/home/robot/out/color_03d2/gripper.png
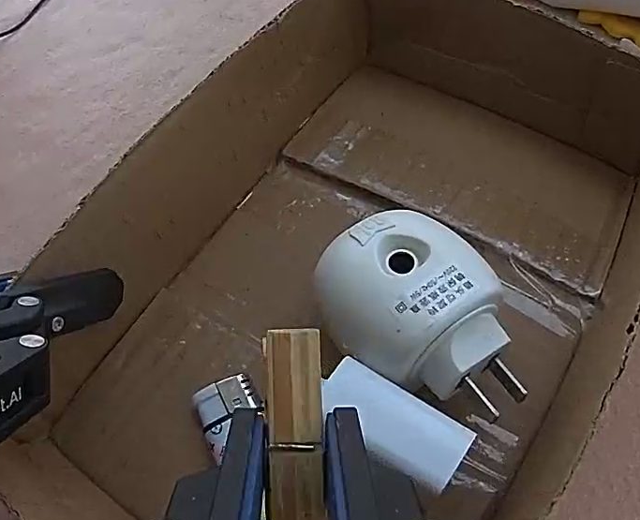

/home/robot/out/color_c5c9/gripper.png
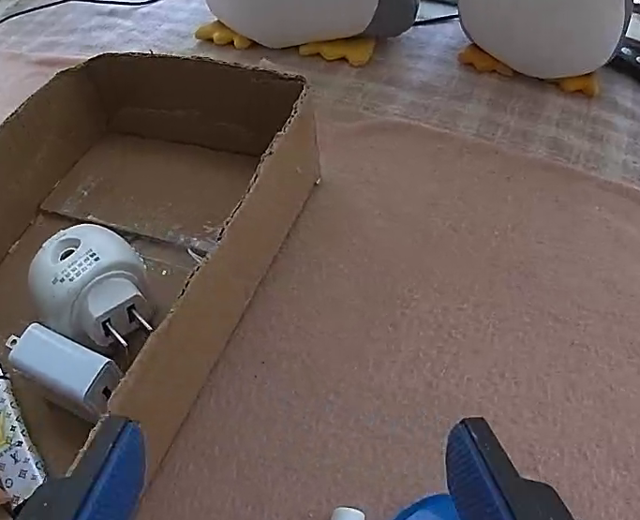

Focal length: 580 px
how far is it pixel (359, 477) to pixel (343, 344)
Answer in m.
I get 0.063 m.
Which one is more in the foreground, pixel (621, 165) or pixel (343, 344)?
Pixel (343, 344) is nearer.
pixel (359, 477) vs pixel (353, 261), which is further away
Pixel (353, 261), by depth.
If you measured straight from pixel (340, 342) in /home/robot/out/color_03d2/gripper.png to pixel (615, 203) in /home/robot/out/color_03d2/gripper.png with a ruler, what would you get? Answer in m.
Around 0.147 m, point to point.
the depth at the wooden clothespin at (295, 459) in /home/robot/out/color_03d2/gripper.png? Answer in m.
Depth: 0.113 m.
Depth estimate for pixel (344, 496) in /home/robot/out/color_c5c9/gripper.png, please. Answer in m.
0.215 m or so.
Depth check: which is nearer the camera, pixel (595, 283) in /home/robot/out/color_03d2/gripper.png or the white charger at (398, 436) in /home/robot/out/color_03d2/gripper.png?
Closer: the white charger at (398, 436) in /home/robot/out/color_03d2/gripper.png
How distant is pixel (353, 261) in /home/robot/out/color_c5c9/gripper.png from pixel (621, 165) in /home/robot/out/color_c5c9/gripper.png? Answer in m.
My estimate is 0.183 m.
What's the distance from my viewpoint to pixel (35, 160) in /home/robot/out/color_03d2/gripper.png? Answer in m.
The camera is 0.291 m from pixel (35, 160) in /home/robot/out/color_03d2/gripper.png.
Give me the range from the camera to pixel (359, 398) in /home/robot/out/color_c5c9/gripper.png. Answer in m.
It's roughly 0.241 m from the lens.
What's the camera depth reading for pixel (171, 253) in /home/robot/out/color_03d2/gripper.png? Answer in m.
It's roughly 0.229 m from the lens.
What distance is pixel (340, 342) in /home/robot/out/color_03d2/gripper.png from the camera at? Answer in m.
About 0.184 m.
